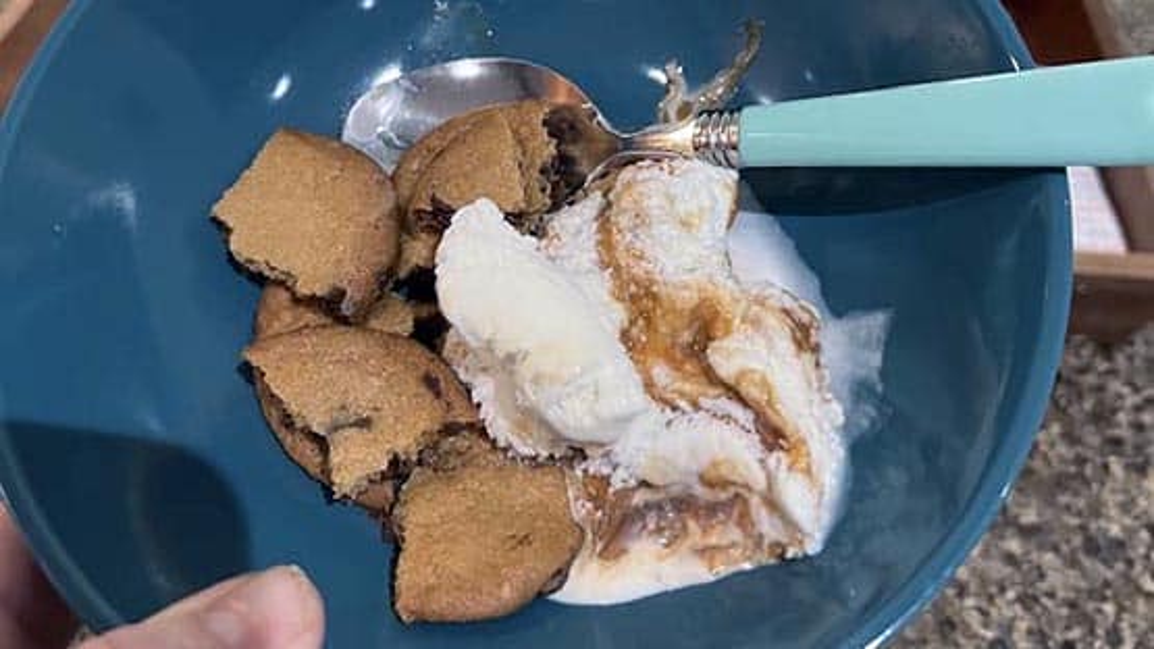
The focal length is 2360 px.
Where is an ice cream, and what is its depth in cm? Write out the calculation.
Location: (649, 377)
Edges: (487, 202), (774, 560)
Size in the image = sqrt((774 - 487)^2 + (560 - 202)^2) = 459 px
Actual size: about 9.0 cm
Depth = focal length * actual size / size in the image = 2360 * 9.0 / 459 = 46.3 cm
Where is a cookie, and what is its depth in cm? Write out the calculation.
Location: (360, 398)
Edges: (246, 356), (475, 423)
Size in the image = sqrt((475 - 246)^2 + (423 - 356)^2) = 239 px
Actual size: about 4.7 cm
Depth = focal length * actual size / size in the image = 2360 * 4.7 / 239 = 46.4 cm
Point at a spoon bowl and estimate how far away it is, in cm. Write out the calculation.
Location: (446, 100)
Edges: (344, 127), (558, 73)
Size in the image = sqrt((558 - 344)^2 + (127 - 73)^2) = 221 px
Actual size: about 4.9 cm
Depth = focal length * actual size / size in the image = 2360 * 4.9 / 221 = 52.3 cm
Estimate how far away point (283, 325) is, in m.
0.484
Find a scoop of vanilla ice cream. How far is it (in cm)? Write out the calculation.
Location: (537, 327)
Edges: (450, 225), (622, 431)
Size in the image = sqrt((622 - 450)^2 + (431 - 225)^2) = 268 px
Actual size: about 5.2 cm
Depth = focal length * actual size / size in the image = 2360 * 5.2 / 268 = 45.8 cm
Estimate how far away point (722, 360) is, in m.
0.461
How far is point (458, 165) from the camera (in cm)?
48.6
